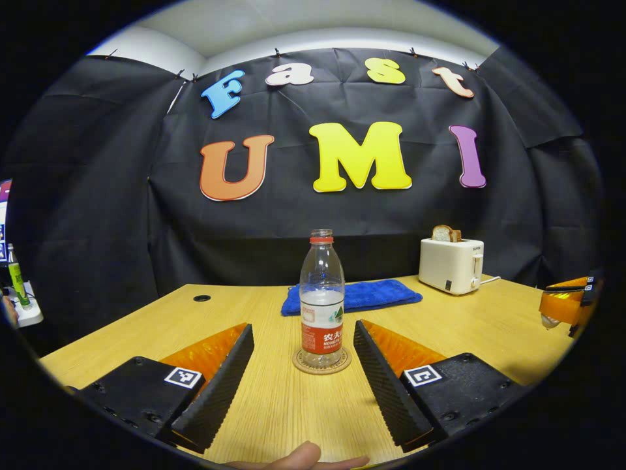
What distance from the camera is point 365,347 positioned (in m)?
0.116

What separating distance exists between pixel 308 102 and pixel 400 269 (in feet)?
2.567

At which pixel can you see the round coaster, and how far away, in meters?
(313, 370), 0.214 meters

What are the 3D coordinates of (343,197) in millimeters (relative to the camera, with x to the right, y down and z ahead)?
(95, -133, 632)

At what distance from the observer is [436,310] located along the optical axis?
1.210 feet

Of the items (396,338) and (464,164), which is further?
(464,164)

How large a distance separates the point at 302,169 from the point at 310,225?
21.2 cm

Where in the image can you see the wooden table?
[478,333]

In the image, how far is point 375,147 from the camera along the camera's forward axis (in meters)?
0.624

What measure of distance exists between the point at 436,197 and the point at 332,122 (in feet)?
1.557

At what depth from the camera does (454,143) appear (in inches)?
23.25

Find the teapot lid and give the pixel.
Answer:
(549, 320)

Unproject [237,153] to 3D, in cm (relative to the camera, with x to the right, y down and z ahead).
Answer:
(-27.0, -33.5, 65.8)

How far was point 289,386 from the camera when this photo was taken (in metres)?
0.185

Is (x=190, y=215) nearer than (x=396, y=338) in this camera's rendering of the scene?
No

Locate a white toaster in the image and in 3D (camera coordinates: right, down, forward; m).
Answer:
[451, 264], at (0.362, 0.086, 0.445)

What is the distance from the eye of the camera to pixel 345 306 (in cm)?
41.7

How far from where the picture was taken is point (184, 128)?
0.659 meters

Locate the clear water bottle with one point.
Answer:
(321, 307)

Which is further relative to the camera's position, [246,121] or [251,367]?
[246,121]

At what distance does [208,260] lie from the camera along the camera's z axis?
64.7cm

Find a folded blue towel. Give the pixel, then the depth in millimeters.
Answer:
(351, 295), 465 millimeters

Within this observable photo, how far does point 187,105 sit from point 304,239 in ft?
3.061
